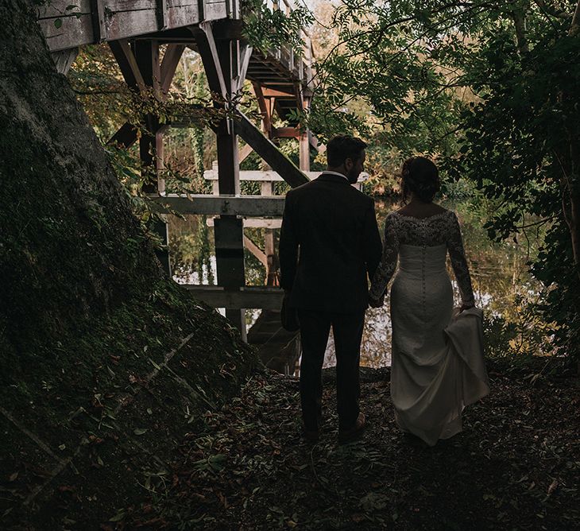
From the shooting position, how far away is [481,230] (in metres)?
20.4

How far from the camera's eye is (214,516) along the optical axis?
3045 mm

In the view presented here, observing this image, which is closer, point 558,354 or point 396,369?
point 396,369

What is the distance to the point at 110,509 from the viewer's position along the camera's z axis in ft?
9.43

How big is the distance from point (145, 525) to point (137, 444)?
0.51 m

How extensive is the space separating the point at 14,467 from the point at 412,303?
2239 millimetres

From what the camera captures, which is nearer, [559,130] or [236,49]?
[559,130]

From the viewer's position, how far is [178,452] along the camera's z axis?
11.6 feet

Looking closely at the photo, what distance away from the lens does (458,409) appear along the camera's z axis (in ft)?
12.2

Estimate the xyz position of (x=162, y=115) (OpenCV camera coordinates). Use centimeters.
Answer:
(-121, -142, 609)

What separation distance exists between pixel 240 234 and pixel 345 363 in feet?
31.8

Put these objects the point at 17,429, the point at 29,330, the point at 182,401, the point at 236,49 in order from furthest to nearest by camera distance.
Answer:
the point at 236,49 → the point at 182,401 → the point at 29,330 → the point at 17,429

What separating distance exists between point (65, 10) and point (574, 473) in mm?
4787

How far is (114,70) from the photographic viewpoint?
43.3 ft

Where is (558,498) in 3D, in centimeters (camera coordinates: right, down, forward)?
(130, 113, 311)

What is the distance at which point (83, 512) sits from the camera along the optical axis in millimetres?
2740

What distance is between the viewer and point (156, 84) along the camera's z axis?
6730mm

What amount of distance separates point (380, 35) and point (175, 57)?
5.77m

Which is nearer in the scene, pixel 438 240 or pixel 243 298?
pixel 438 240

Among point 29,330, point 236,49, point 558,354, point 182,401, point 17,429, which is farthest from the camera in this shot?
point 236,49

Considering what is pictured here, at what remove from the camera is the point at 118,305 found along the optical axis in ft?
13.5

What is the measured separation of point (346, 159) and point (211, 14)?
7.04 metres

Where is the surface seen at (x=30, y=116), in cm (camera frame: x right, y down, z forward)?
(-159, -91, 394)
